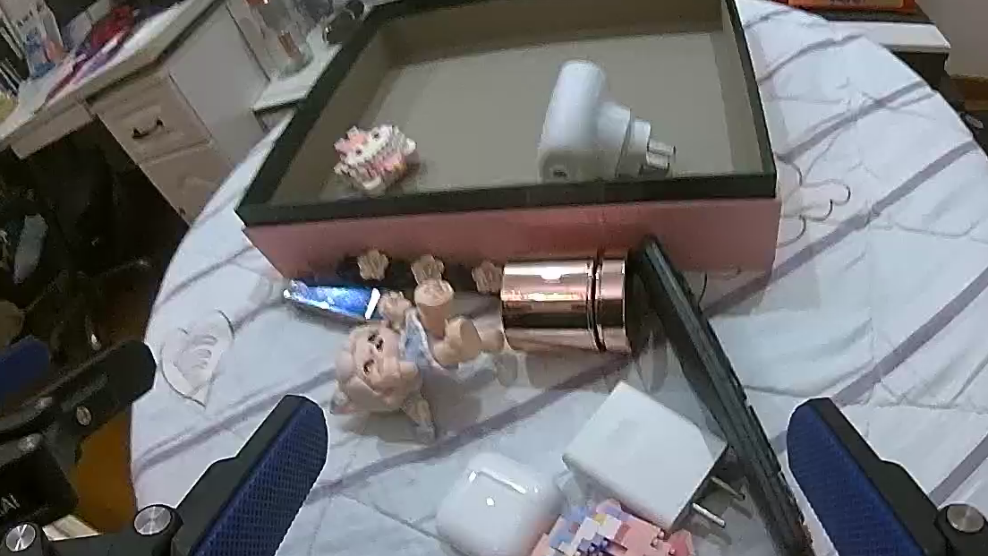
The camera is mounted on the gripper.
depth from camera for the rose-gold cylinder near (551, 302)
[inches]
It's about 8.6 in away.
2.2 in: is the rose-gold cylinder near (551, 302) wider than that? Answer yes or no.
No
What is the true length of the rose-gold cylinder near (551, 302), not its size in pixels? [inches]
Probably 2.1 in.
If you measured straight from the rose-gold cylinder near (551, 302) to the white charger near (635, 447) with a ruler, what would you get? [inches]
roughly 2.6 in
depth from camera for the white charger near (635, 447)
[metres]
Close to 0.188 m.
